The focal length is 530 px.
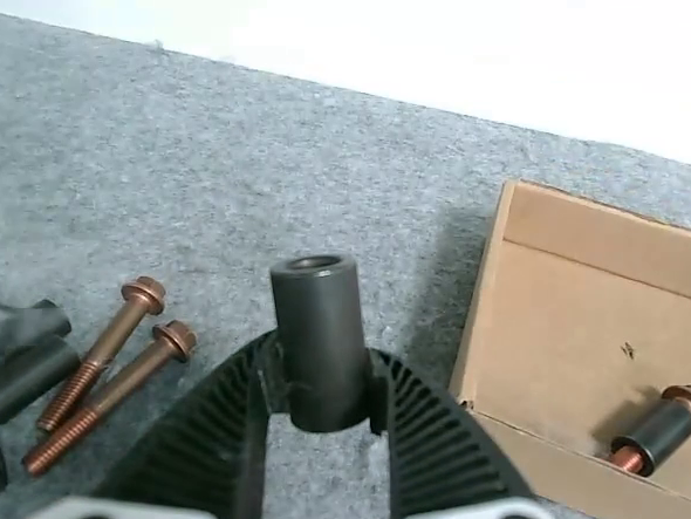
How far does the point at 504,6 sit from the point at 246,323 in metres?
0.298

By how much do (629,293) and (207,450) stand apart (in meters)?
0.278

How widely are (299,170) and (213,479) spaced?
11.11 inches

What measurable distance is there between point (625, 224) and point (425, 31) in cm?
21.5

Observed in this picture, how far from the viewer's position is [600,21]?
374 mm

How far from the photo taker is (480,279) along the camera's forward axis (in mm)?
238

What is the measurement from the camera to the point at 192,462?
83 millimetres

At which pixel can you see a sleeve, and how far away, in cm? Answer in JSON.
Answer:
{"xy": [315, 323], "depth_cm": 10.4}

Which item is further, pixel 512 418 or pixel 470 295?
pixel 470 295

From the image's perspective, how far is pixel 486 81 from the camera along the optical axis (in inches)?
16.42

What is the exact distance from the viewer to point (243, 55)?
0.444 metres

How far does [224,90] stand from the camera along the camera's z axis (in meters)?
0.414

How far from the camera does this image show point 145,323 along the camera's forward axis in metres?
0.243

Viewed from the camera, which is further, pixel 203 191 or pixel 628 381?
pixel 203 191

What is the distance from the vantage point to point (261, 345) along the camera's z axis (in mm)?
114

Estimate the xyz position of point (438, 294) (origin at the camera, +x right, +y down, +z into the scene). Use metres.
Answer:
(0.049, 0.019, 0.279)

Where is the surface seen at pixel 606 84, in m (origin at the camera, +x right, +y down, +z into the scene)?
(0.200, -0.134, 0.402)

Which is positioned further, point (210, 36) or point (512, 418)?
point (210, 36)
